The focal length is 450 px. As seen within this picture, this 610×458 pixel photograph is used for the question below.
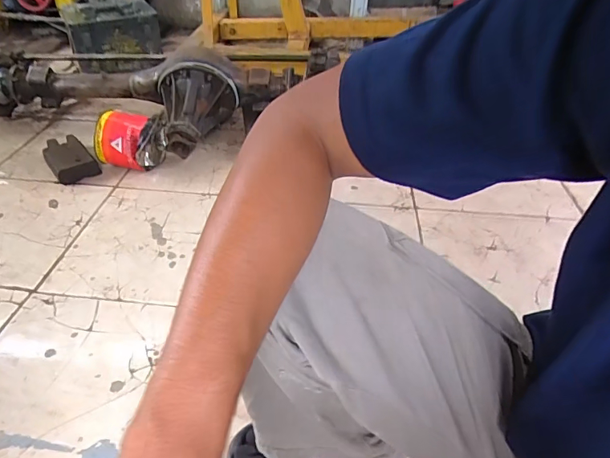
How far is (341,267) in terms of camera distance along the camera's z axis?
13.64 inches

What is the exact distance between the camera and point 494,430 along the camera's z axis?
0.384 meters

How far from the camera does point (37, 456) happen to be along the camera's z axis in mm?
633

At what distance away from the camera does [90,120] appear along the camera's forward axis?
5.075 ft

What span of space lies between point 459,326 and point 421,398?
0.066 m

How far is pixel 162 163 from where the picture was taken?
4.358 ft

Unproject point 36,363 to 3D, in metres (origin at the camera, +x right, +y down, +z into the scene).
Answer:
(-0.472, 0.237, 0.755)

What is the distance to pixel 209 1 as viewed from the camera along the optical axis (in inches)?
78.78

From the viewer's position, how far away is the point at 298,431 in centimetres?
49.5

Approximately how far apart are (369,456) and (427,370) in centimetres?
18.0

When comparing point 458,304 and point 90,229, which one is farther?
point 90,229

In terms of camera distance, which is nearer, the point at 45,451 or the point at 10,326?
the point at 45,451

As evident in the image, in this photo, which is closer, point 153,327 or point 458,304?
point 458,304

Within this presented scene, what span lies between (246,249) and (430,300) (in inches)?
6.74

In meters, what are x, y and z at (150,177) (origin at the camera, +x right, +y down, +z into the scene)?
(-0.444, -0.149, 1.258)

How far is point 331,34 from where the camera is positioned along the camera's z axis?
207.8 centimetres

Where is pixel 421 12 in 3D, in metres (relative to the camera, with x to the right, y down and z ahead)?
(0.568, -1.061, 2.259)

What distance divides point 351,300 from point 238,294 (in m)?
0.118

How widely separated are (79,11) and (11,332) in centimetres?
146.3

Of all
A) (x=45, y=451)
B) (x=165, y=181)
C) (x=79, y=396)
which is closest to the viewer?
(x=45, y=451)

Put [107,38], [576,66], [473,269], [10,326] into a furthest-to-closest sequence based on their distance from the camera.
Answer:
[107,38]
[473,269]
[10,326]
[576,66]

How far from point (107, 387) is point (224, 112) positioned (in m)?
0.989

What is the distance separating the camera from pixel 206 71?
4.262 feet
